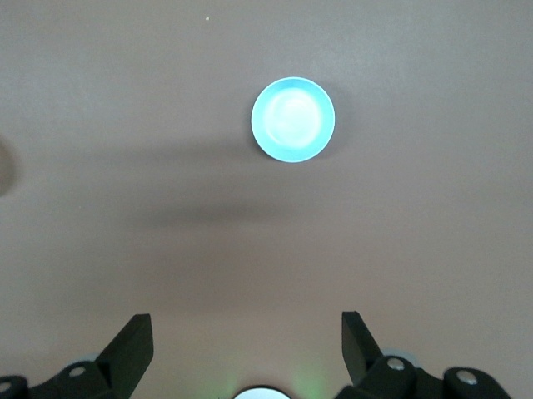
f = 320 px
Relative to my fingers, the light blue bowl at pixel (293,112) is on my right.
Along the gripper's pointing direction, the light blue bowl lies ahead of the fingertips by 0.35 m.
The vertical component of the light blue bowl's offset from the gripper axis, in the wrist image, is 0.16 m up.
